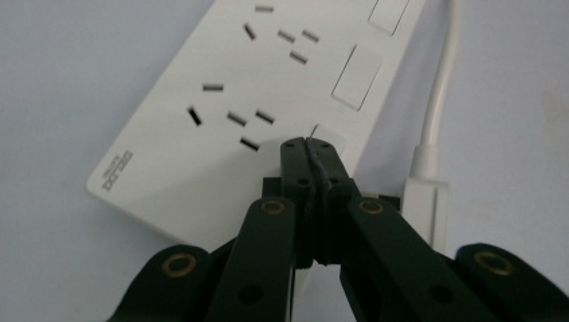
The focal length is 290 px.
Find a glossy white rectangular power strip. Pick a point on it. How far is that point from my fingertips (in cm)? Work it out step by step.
Where the fingertips would meet: at (310, 166), depth ≈ 11.2 cm
Glossy white rectangular power strip: at (279, 74), depth ≈ 12.3 cm
Ahead = object depth - fingertip depth = 12.3 - 11.2 = 1.1 cm
Right of the fingertips ≈ -1.2 cm
Down from the fingertips ≈ -3.9 cm
Distance = √(ahead² + right² + down²) = √(1.1² + (-1.2)² + (-3.9)²) = 4.2 cm
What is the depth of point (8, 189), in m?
0.116
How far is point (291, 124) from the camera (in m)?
0.118
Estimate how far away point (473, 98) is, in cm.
17.0
